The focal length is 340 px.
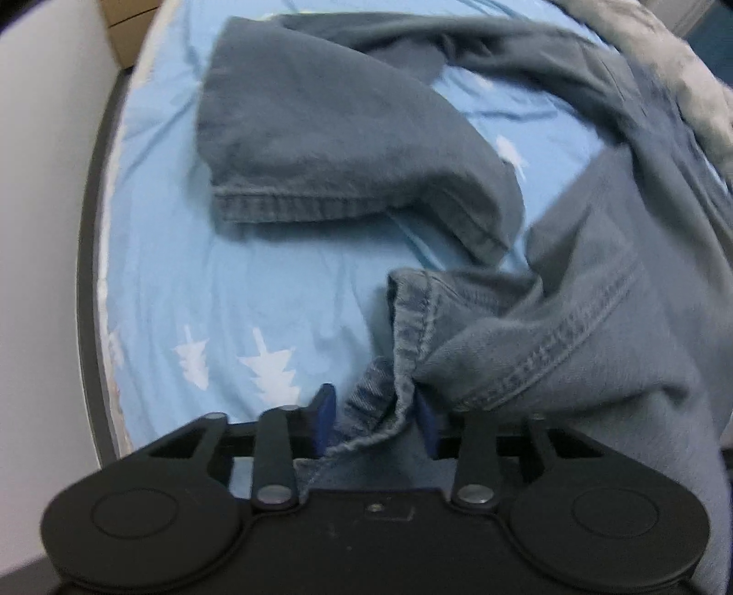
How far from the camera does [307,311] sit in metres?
0.18

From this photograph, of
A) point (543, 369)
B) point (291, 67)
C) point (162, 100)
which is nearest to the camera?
point (543, 369)

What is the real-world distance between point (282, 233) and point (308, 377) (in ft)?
0.29

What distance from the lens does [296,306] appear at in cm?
18.5

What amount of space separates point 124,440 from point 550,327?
239 mm

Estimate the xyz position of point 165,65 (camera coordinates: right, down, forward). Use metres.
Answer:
(-0.229, -0.269, 0.238)

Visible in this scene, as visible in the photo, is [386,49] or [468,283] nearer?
[468,283]

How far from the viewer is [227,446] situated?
0.09m

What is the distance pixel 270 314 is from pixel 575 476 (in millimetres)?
165

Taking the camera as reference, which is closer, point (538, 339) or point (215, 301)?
point (538, 339)

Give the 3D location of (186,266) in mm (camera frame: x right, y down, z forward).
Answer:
(-119, -30, 189)

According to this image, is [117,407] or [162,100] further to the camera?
[162,100]

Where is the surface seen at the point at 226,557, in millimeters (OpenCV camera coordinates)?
(-24, 39, 41)

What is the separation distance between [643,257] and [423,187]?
23.5 cm

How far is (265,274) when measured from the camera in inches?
7.47

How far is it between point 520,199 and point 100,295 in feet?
0.94

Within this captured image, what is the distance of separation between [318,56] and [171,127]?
0.497ft

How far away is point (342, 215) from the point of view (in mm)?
178

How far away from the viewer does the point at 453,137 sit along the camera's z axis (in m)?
0.17

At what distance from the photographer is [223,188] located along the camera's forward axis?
0.552 ft

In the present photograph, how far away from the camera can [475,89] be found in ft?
0.88

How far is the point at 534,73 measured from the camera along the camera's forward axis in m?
0.27

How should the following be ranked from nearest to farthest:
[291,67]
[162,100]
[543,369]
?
1. [543,369]
2. [291,67]
3. [162,100]
